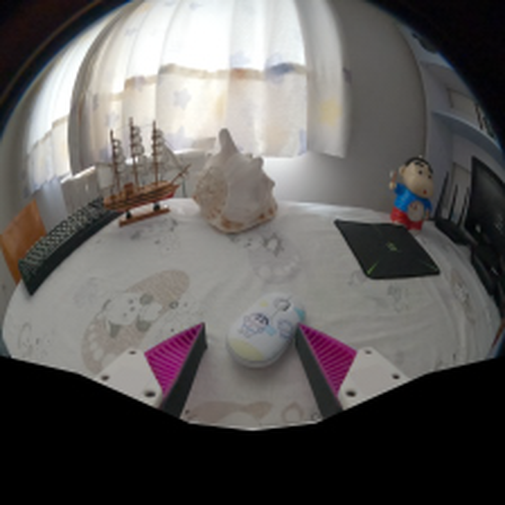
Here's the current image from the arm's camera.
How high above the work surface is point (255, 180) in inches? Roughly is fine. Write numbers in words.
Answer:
four inches
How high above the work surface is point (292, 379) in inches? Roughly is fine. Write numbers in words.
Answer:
zero inches
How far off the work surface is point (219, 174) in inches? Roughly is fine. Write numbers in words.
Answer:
four inches
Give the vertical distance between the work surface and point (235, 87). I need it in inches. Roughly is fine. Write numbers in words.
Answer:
thirteen inches
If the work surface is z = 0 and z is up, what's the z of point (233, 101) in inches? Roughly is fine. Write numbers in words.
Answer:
eleven inches
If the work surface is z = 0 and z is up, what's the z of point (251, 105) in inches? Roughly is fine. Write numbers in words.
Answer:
eleven inches
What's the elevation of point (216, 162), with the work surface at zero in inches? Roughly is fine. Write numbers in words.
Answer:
five inches
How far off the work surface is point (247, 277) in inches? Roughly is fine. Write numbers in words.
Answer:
zero inches
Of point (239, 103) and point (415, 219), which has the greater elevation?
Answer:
point (239, 103)
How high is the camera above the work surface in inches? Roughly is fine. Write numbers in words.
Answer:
eight inches
